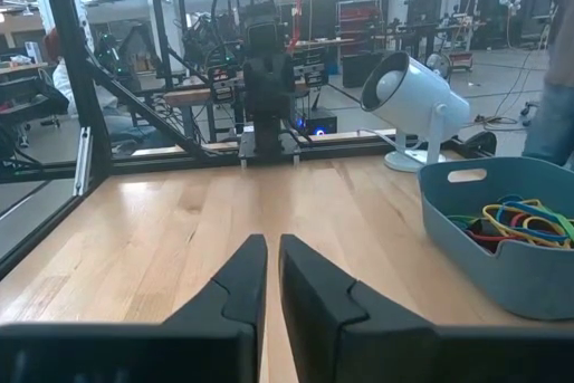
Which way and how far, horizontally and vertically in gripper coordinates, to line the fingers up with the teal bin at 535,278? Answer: Right 22.5 cm / down 10.1 cm
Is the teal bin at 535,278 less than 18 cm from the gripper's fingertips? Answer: No
